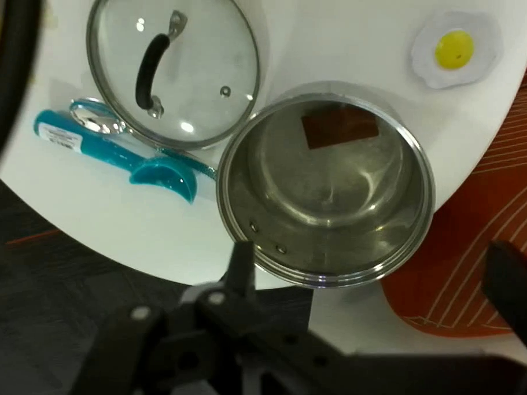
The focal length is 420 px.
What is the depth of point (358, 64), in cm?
38.7
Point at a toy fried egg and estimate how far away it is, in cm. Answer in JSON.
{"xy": [456, 51], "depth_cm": 36.3}
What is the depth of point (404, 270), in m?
0.49
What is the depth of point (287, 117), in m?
0.41
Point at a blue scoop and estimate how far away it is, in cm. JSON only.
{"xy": [105, 151], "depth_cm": 44.4}
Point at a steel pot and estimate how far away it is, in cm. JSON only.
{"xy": [327, 191], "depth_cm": 45.1}
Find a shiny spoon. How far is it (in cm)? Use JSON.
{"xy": [96, 118], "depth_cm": 43.6}
